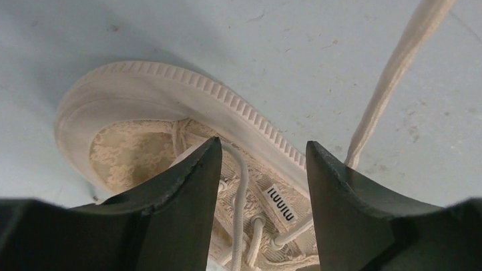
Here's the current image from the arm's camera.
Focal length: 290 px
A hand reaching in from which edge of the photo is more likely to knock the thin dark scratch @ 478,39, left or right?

right

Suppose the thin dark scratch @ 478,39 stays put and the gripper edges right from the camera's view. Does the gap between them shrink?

yes

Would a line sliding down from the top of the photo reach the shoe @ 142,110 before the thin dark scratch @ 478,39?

no

